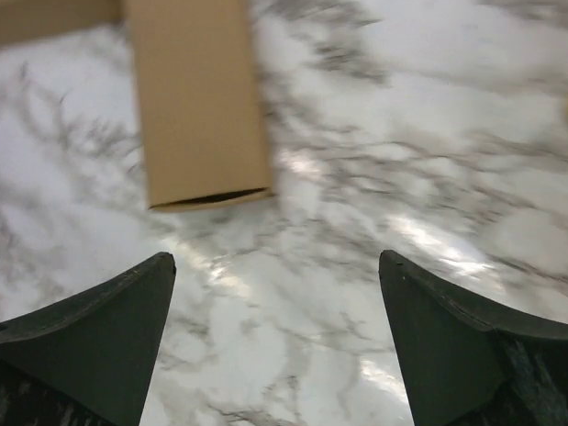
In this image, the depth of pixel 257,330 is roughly 31.7 cm.
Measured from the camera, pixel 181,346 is 32.6 cm away.
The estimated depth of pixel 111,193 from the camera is 33.9 cm.
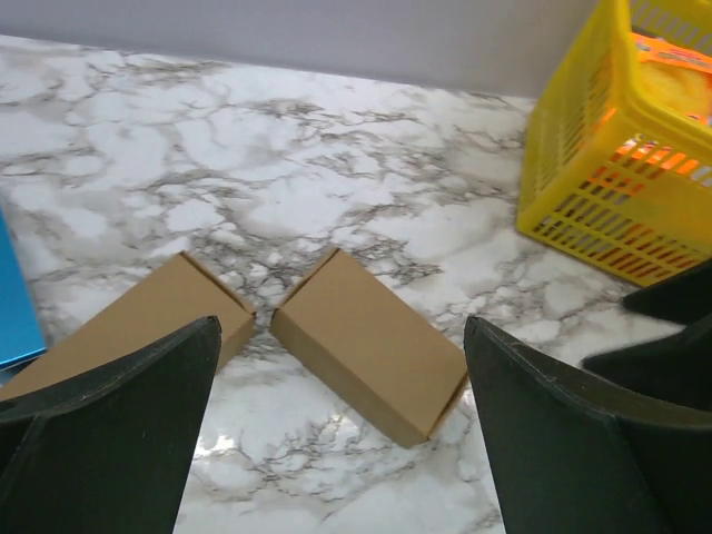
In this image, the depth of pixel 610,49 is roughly 45.5 cm.
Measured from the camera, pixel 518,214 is 59.3 cm away.
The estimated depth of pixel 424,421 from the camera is 38.1 cm.
